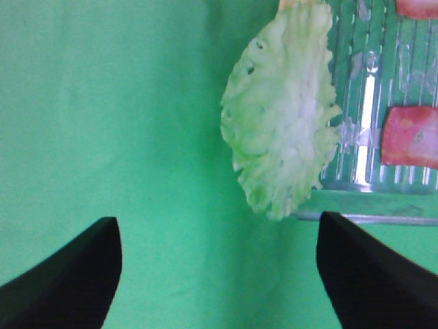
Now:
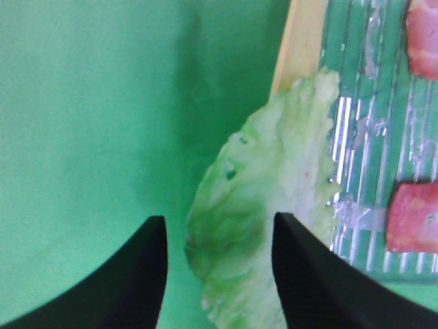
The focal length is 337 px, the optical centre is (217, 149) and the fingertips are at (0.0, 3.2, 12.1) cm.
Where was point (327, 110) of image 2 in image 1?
[323, 36]
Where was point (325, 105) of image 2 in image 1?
[320, 29]
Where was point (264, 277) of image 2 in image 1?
[277, 158]
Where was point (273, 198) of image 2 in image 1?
[282, 96]
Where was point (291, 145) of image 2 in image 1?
[294, 56]
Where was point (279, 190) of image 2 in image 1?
[286, 90]
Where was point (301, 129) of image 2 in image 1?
[301, 45]
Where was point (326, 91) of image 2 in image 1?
[320, 17]
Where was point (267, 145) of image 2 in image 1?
[276, 51]
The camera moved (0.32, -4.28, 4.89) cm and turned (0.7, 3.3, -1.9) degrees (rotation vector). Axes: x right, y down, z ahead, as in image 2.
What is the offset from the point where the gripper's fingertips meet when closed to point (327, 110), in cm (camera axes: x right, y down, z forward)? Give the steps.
Match in image 1: (323, 36)
Lens distortion: small
Corrected for the turn = (323, 36) rotated by (-0.7, -3.3, 1.9) degrees = (305, 46)
Disparity in y = 46 - 110 = -64 px
Pixels from centre = 46 - 149 = -103 px
Depth = (focal length * move down - pixels from centre * move ahead) / disparity = (337 * (-4.28) - (-103) * 4.89) / (-64) = (-1442.36 - (-503.67)) / (-64) = -938.69 / (-64) = 14.7 cm
Right of the camera = (x - centre x) * depth / focal length = (327 - 217) * 14.7 / 337 = 4.8 cm
Down from the camera = (y - centre y) * depth / focal length = (110 - 149) * 14.7 / 337 = -1.7 cm
Offset = (right, down, depth) - fingertips = (4.8, -1.7, 14.7) - (0.0, 3.2, 12.1) = (4.8, -4.9, 2.6) cm
Is that point where the fingertips would close? no
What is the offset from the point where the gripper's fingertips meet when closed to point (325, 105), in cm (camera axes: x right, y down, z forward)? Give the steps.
Match in image 1: (320, 29)
Lens distortion: small
Corrected for the turn = (320, 29) rotated by (-0.7, -3.3, 1.9) degrees = (302, 39)
Disparity in y = 39 - 105 = -66 px
Pixels from centre = 39 - 149 = -110 px
Depth = (focal length * move down - pixels from centre * move ahead) / disparity = (337 * (-4.28) - (-110) * 4.89) / (-66) = (-1442.36 - (-537.9)) / (-66) = -904.46 / (-66) = 13.7 cm
Right of the camera = (x - centre x) * depth / focal length = (325 - 217) * 13.7 / 337 = 4.4 cm
Down from the camera = (y - centre y) * depth / focal length = (105 - 149) * 13.7 / 337 = -1.8 cm
Offset = (right, down, depth) - fingertips = (4.4, -1.8, 13.7) - (0.0, 3.2, 12.1) = (4.4, -5.0, 1.6) cm
Is that point where the fingertips would close? no
